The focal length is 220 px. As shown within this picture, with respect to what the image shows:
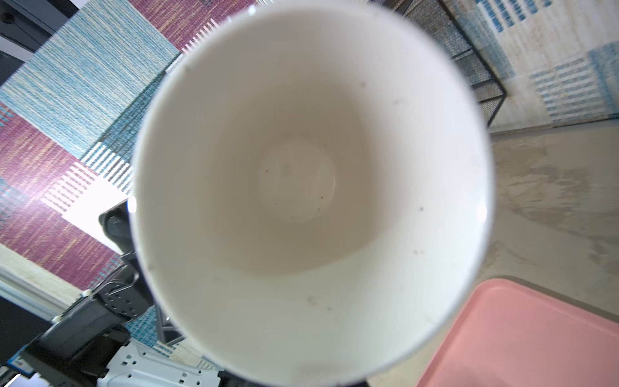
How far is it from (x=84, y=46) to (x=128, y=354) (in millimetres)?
711

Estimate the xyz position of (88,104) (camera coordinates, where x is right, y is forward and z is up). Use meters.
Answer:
(-0.588, 0.588, 0.218)

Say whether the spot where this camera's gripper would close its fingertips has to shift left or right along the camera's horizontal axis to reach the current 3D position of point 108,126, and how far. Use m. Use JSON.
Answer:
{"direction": "left", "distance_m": 0.546}

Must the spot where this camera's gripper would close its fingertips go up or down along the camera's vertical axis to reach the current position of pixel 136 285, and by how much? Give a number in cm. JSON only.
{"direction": "down", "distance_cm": 5.4}

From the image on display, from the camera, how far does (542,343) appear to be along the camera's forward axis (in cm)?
24.3

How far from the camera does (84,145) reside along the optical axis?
593mm

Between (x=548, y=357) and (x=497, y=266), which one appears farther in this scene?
(x=497, y=266)

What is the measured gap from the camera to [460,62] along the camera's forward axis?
1.429ft

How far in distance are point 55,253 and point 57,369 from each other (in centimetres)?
41.7

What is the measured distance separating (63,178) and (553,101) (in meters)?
1.123

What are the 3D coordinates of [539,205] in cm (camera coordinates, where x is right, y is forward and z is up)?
(35.9, 33.4, -2.2)

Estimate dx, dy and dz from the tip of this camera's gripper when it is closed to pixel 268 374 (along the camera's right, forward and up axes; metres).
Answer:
(-0.009, -0.036, 0.004)

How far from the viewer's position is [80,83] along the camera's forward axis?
57.9cm

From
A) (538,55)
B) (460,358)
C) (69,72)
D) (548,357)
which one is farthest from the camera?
(69,72)

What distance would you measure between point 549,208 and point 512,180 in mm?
81

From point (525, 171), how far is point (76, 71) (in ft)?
3.437

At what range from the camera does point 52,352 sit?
0.335 m

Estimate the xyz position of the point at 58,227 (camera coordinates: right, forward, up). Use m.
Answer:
(-0.677, 0.594, -0.095)

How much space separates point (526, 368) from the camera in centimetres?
24.1

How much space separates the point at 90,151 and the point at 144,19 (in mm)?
376

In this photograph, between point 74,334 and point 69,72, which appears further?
point 69,72

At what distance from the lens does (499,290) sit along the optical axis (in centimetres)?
30.3

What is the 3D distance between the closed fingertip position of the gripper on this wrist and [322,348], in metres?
0.029

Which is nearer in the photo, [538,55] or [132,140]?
[538,55]

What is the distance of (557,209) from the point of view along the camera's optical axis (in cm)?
31.3

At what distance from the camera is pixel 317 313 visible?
0.079 meters

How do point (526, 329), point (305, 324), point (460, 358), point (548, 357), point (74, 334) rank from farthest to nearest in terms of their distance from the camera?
point (74, 334)
point (460, 358)
point (526, 329)
point (548, 357)
point (305, 324)
